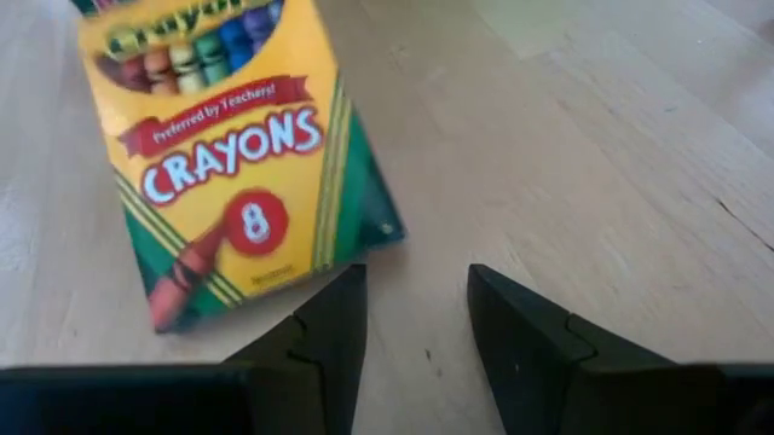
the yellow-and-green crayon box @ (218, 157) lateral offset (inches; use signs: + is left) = +2.0
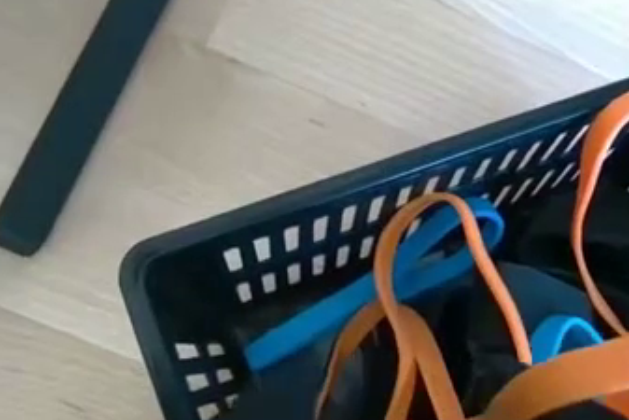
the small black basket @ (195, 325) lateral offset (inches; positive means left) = +1.8
